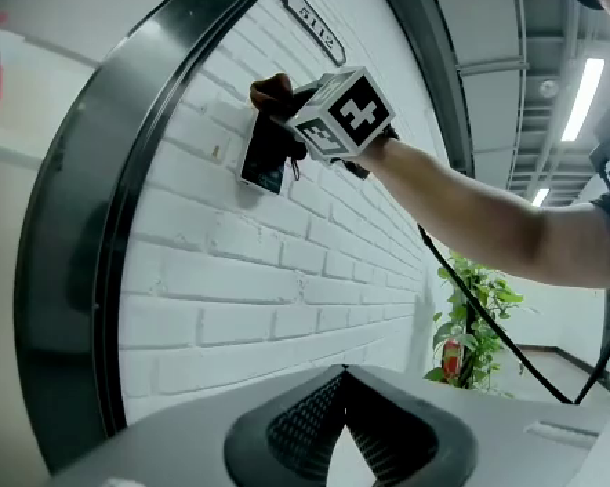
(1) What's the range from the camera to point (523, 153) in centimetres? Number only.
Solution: 200.9
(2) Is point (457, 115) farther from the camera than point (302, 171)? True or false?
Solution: true
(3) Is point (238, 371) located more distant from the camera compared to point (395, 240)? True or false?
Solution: false
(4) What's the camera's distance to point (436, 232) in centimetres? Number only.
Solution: 24.1
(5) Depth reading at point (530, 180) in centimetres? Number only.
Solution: 238.0
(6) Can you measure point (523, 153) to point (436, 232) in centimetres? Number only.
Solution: 379.4
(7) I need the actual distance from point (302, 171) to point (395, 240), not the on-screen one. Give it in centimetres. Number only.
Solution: 54.0
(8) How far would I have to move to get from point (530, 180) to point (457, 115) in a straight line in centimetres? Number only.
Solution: 218.1
